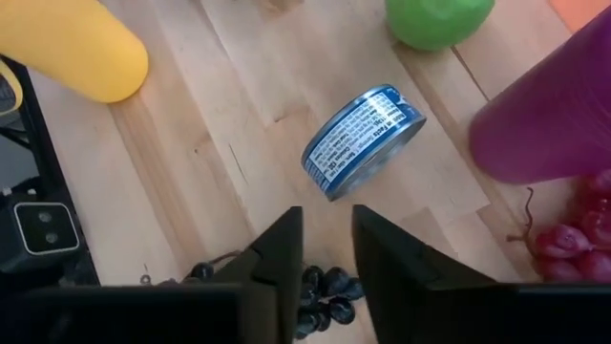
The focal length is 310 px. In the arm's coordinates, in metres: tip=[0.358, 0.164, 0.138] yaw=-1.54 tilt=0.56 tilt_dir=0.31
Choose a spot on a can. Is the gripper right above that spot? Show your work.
Can: at (363, 141)
Spot straight below the gripper: (347, 224)
Offset right in the image ~ 0.012 m
Offset up in the image ~ 0.046 m
Image right, in the arm's axes = (cos(yaw), sin(yaw)) = (cos(-1.54), sin(-1.54)) = (0.031, -1.000)
Image up, in the arm's axes = (-sin(yaw), cos(yaw)) = (1.000, 0.031)
Move = offset right * image right + offset up * image up = 0.012 * (0.031, -1.000) + 0.046 * (1.000, 0.031) = (0.046, -0.011) m
New position = tip + move = (0.358, 0.164) + (0.046, -0.011) = (0.404, 0.153) m
Length of the move = sqrt(0.046**2 + (-0.011)**2) = 0.047 m
Lined up (within 0.02 m)? 0.047 >= 0.02, so no
